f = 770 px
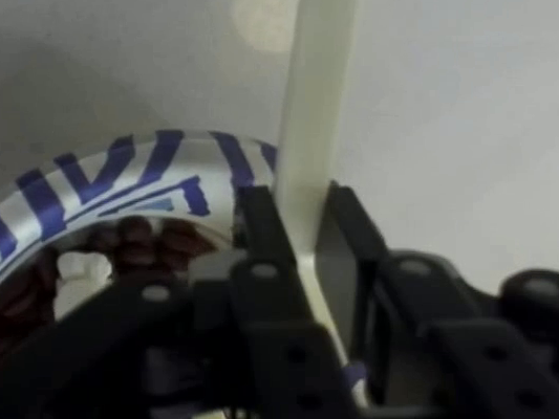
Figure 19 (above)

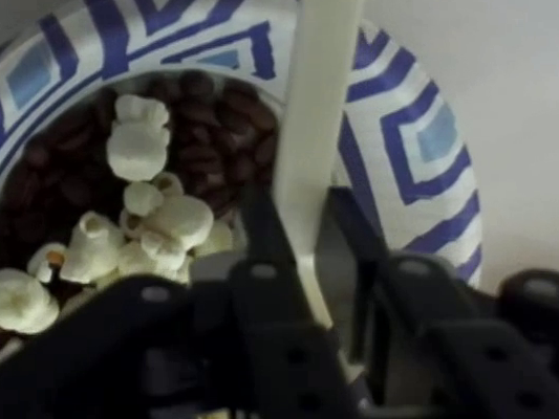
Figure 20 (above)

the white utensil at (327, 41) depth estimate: 0.146 metres
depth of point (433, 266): 0.138 metres
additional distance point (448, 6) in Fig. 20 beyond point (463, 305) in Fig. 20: 0.102 metres
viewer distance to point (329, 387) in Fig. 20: 0.097 metres
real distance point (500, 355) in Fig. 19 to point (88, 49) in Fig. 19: 0.128 metres
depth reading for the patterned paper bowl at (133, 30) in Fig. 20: 0.155 metres
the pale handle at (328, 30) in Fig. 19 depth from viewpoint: 0.141 metres
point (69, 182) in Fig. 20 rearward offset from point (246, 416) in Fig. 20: 0.076 metres
